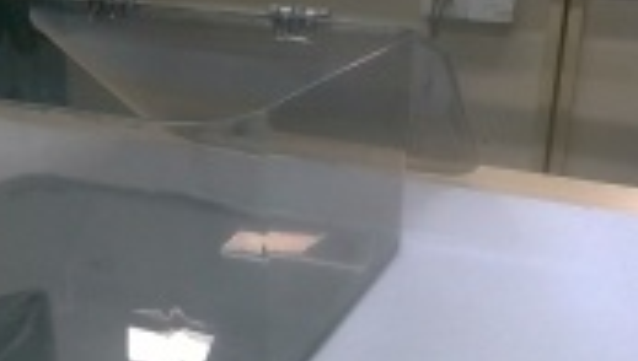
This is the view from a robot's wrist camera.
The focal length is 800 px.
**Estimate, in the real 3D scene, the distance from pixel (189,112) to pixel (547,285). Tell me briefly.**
The distance of pixel (189,112) from pixel (547,285) is about 195 millimetres.

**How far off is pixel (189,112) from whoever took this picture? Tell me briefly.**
In camera coordinates, pixel (189,112) has a depth of 410 millimetres.

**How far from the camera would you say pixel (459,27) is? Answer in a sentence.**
The estimated depth of pixel (459,27) from the camera is 1502 millimetres.

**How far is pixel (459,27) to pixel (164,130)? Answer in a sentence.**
The real-world distance between pixel (459,27) and pixel (164,130) is approximately 1347 millimetres.

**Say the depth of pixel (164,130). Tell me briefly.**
The camera sees pixel (164,130) at a depth of 216 millimetres.

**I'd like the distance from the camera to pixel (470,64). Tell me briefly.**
The camera's distance to pixel (470,64) comes out to 1520 millimetres.

